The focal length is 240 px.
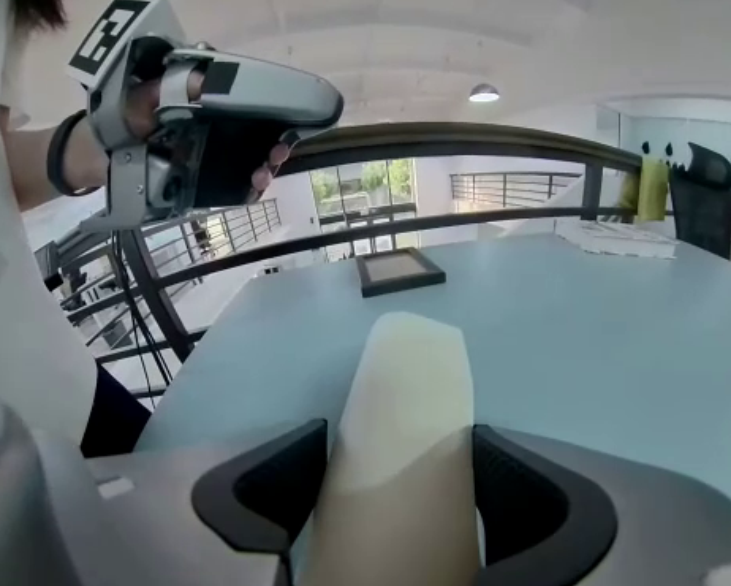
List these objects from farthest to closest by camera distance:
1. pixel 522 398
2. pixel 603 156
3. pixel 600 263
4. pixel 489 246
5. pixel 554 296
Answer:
pixel 603 156, pixel 489 246, pixel 600 263, pixel 554 296, pixel 522 398

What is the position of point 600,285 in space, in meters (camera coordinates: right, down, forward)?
(0.305, -0.015, 0.222)

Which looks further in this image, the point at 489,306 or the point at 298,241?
the point at 298,241

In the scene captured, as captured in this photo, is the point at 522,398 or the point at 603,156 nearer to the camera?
the point at 522,398

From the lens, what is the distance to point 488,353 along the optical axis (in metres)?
0.17

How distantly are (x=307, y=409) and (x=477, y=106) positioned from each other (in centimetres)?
689.7

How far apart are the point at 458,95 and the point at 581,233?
637.5 centimetres

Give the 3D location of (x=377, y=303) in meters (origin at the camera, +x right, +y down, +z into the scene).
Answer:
(0.014, 0.012, 0.279)

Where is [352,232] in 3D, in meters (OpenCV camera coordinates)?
(-0.033, -0.144, 0.562)

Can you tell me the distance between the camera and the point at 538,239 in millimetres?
425

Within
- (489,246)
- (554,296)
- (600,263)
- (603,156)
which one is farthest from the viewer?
(603,156)

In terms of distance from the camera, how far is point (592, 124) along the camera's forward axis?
219.6cm

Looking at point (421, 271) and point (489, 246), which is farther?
point (489, 246)

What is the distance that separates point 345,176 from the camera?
5831mm

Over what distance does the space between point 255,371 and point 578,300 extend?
1.135ft

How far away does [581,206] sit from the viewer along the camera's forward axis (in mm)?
591

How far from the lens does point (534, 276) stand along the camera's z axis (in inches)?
10.88

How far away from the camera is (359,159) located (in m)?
0.48

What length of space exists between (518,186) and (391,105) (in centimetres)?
366.2

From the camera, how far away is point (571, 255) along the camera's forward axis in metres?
0.33

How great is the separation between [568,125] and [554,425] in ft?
16.16

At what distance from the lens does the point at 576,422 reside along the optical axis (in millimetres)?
96

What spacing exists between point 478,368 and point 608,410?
0.315 ft
